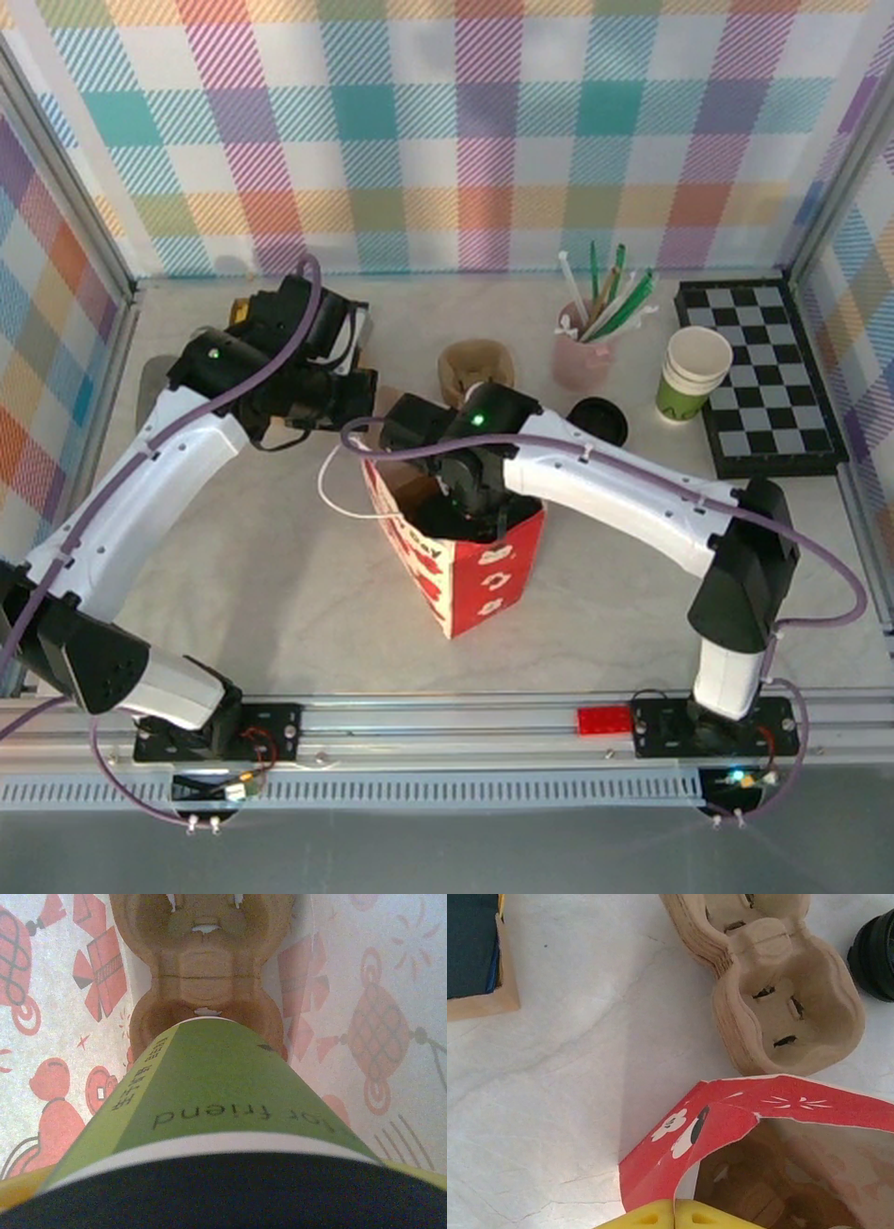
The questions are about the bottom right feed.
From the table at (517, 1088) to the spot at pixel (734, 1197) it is 0.209 m.
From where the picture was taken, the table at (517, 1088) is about 0.321 m away.
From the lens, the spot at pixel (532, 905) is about 0.345 m away.
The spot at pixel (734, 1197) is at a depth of 0.307 m.
